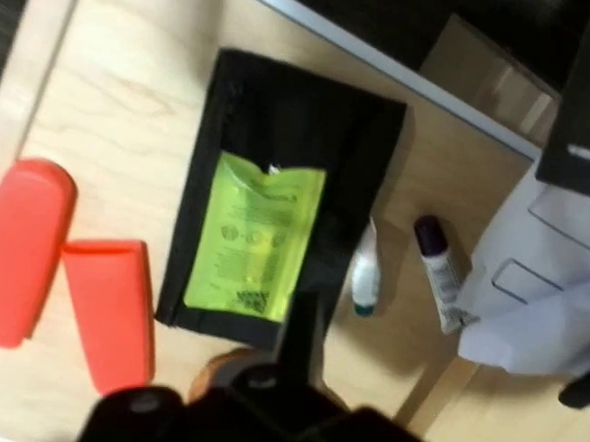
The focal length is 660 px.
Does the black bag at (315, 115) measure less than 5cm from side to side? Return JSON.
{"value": false}

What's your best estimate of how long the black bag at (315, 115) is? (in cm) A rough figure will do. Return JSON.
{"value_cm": 17}

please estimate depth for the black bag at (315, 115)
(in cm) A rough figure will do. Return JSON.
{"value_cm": 35}

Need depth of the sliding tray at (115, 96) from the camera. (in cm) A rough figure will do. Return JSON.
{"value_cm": 35}

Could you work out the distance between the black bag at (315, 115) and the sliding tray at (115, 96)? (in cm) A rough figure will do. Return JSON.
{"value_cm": 11}

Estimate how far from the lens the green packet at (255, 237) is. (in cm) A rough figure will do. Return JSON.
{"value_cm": 37}

